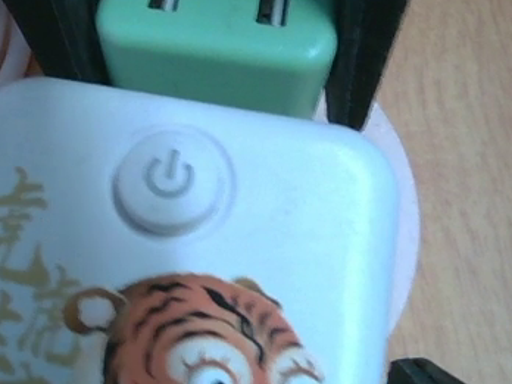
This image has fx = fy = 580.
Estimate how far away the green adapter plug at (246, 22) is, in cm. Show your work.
Real span ≈ 3.9 cm
Edge pixels: (100, 1), (336, 35)
Span in pixels = sqrt((336 - 100)^2 + (35 - 1)^2) = 238 px
Depth = focal length * real span / span in pixels = 580 * 3.9 / 238 = 9.5 cm
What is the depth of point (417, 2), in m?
0.177
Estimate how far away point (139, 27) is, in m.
0.093
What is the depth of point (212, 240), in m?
0.067
